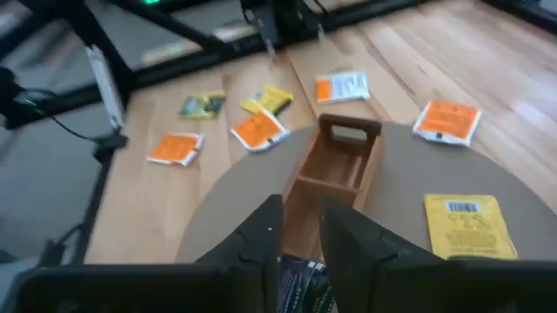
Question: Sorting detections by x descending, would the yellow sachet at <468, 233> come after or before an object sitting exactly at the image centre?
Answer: before

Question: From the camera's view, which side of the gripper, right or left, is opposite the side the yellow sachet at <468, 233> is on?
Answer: left

